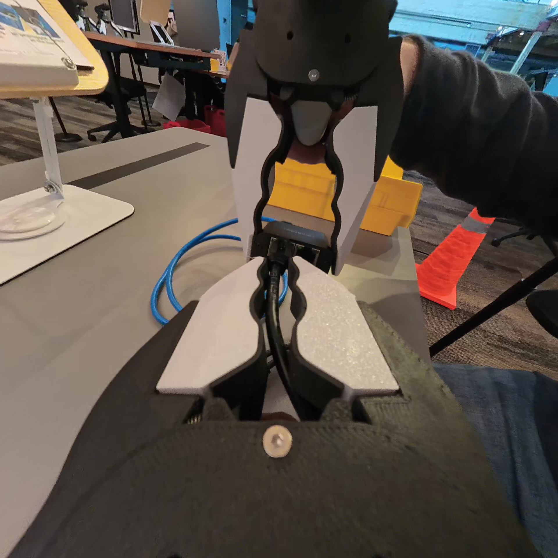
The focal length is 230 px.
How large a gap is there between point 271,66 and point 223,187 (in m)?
0.39

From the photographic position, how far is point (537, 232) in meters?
0.28

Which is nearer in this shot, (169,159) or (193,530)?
(193,530)

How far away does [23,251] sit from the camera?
28.1cm

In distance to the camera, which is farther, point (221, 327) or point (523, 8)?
point (523, 8)

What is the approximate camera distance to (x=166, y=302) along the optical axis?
26.0cm

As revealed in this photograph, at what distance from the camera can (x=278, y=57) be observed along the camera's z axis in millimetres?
129

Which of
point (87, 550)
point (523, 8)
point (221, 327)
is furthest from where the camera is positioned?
point (523, 8)

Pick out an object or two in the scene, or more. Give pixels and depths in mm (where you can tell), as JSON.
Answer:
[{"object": "yellow bin", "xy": [389, 199], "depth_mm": 386}, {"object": "small black switch", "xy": [297, 234], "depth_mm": 162}, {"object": "black ethernet cord", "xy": [273, 302]}, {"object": "orange cone", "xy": [450, 262], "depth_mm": 1271}, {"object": "blue ethernet cord", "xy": [169, 271]}, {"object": "black tripod leg", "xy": [498, 302], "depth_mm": 612}]

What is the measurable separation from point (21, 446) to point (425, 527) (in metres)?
0.24

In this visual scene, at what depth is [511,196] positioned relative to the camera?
24.7 cm

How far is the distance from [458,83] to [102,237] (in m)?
0.43

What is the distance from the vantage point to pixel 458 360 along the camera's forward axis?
1107 mm

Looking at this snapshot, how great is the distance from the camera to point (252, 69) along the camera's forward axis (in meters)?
0.14

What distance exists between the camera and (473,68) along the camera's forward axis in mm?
191

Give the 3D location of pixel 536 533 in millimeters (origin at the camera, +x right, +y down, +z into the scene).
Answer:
(198, 196, 181)

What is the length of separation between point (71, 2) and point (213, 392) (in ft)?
10.05

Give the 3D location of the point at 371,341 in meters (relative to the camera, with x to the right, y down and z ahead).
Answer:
(0.030, 0.020, 0.076)
